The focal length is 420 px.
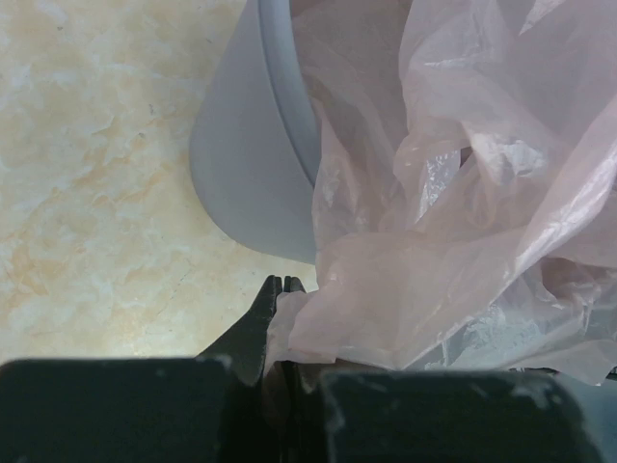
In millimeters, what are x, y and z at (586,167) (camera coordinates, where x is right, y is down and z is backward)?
(76, -18, -118)

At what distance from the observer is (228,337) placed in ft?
0.290

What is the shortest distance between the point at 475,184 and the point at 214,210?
0.273 m

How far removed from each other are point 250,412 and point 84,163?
1.180 feet

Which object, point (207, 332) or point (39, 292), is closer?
point (39, 292)

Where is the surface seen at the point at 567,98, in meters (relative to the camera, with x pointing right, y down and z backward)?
(0.077, -0.040, -0.128)

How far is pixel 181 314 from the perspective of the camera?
0.377m

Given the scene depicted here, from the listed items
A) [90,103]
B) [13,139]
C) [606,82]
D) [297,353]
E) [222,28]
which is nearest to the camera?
[297,353]

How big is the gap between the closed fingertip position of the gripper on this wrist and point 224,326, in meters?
0.266

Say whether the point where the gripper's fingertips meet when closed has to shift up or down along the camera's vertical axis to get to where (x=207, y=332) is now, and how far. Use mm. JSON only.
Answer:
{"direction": "down", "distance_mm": 76}

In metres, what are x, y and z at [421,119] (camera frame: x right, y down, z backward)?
(0.034, -0.034, -0.127)

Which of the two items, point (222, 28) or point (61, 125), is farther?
point (222, 28)

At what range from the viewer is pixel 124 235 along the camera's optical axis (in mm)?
357

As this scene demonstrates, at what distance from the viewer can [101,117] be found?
352 millimetres

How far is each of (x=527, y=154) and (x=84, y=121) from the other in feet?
1.142

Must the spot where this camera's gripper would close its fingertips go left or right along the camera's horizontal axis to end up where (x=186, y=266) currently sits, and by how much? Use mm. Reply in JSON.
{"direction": "left", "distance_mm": 105}

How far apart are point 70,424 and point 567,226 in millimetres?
122

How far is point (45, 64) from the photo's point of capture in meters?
0.334

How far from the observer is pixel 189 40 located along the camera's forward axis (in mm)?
390

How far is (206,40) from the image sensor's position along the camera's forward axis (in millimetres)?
398

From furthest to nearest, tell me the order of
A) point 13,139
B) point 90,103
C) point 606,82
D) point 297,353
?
point 90,103 → point 13,139 → point 606,82 → point 297,353

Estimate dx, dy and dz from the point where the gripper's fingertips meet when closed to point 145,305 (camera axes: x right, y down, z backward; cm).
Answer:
(-13.7, 4.6, -21.4)

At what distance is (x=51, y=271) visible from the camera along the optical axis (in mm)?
330

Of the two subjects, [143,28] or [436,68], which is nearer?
[436,68]

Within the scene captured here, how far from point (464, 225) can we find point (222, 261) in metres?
0.305

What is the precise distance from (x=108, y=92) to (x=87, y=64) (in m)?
0.028

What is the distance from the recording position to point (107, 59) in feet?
1.169
